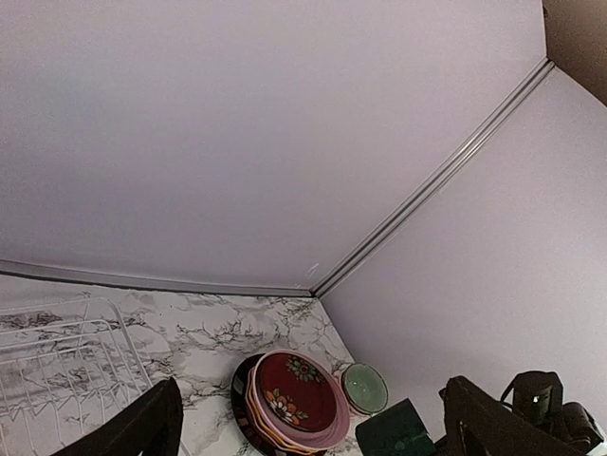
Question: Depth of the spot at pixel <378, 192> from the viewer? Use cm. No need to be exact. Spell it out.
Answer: Seventy-two centimetres

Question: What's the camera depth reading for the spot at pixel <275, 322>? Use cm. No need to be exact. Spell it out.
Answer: Seventy centimetres

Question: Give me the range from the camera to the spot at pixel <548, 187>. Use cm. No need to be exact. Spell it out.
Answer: Sixty centimetres

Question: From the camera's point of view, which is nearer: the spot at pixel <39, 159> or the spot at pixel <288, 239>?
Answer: The spot at pixel <39, 159>

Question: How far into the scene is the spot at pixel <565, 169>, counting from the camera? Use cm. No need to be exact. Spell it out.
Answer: Fifty-eight centimetres

